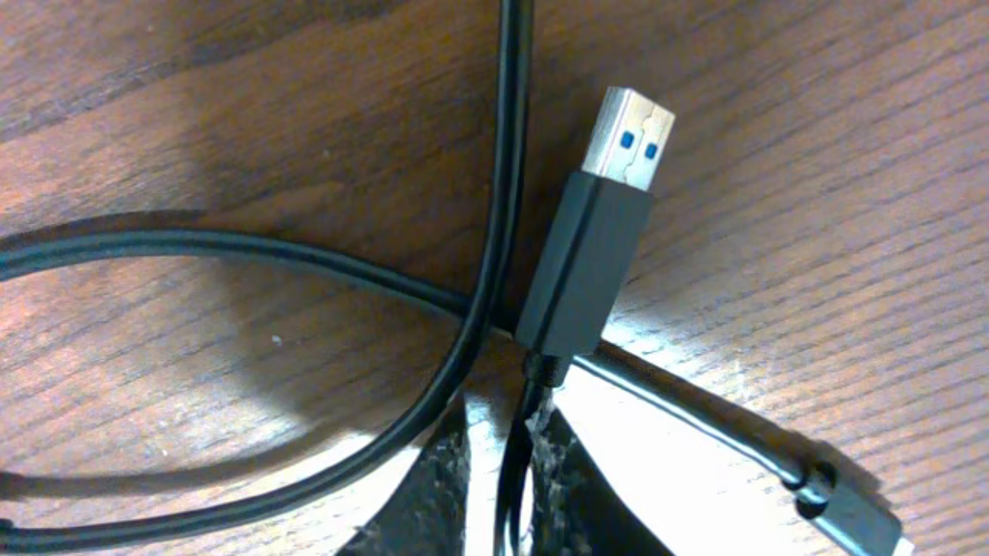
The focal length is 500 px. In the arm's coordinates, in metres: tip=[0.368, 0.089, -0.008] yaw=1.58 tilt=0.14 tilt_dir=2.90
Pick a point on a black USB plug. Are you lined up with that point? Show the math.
Black USB plug: pixel (603, 213)
Where the gripper would land: (488, 454)
Gap right in the image ~ 0.017 m
Gap up in the image ~ 0.048 m
Image right, in the arm's axes = (cos(yaw), sin(yaw)) = (cos(1.58), sin(1.58)) = (-0.009, 1.000)
Image up, in the arm's axes = (-sin(yaw), cos(yaw)) = (-1.000, -0.009)
Move = gap right * image right + gap up * image up = 0.017 * (-0.009, 1.000) + 0.048 * (-1.000, -0.009) = (-0.048, 0.017) m
Target = tip + move = (0.368, 0.089) + (-0.048, 0.017) = (0.320, 0.106) m
Distance to move = sqrt((-0.048)**2 + 0.017**2) = 0.051 m
Lined up (within 0.02 m)? 0.051 >= 0.02, so no
